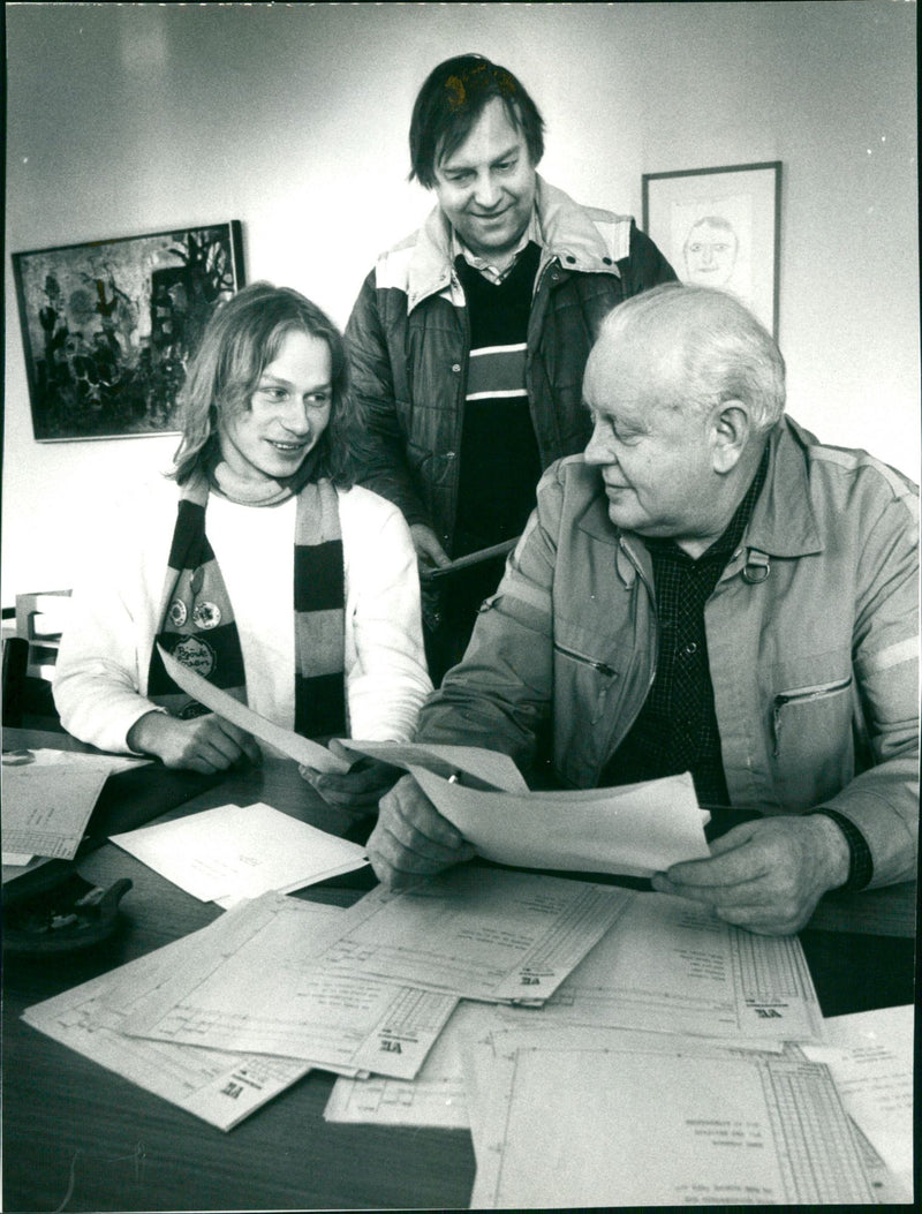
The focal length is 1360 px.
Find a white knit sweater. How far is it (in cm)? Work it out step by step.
Position in the image: (258, 613)
Endpoints: (69, 624), (418, 605)
Span in the image = √((418 − 69)² + (624 − 605)²) = 350 px
True span ≈ 40.0 cm
Distance = focal length × true span / span in the image = 1360 × 40.0 / 350 = 155.4 cm
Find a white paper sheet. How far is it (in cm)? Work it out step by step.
Position in the image: (655, 1124)
Endpoints: (474, 1114), (852, 1139)
Span in the image = √((852 − 474)² + (1139 − 1114)²) = 379 px
True span ≈ 32.7 cm
Distance = focal length × true span / span in the image = 1360 × 32.7 / 379 = 117.3 cm
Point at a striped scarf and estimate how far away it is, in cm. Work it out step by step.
Position in the image: (216, 625)
Endpoints: (219, 470), (296, 732)
Span in the image = √((296 − 219)² + (732 − 470)²) = 273 px
True span ≈ 31.2 cm
Distance = focal length × true span / span in the image = 1360 × 31.2 / 273 = 155.4 cm
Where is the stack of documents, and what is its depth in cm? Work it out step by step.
Position in the image: (325, 986)
Endpoints: (35, 1025), (621, 909)
Span in the image = √((621 − 35)² + (1025 − 909)²) = 597 px
True span ≈ 55.7 cm
Distance = focal length × true span / span in the image = 1360 × 55.7 / 597 = 126.9 cm
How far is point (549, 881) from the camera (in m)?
1.400
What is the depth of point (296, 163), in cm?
152.1
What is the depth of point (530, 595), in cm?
156.0
